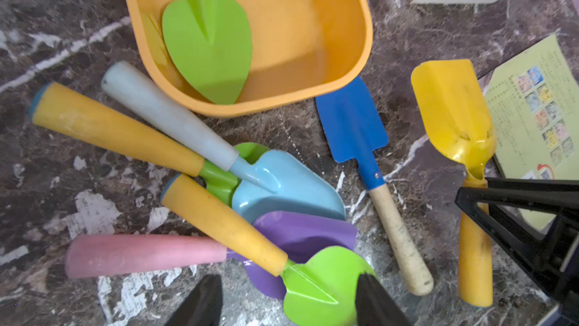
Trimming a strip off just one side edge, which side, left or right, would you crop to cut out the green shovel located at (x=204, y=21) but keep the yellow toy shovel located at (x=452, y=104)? left
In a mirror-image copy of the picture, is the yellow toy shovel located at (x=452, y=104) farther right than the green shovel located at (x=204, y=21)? no
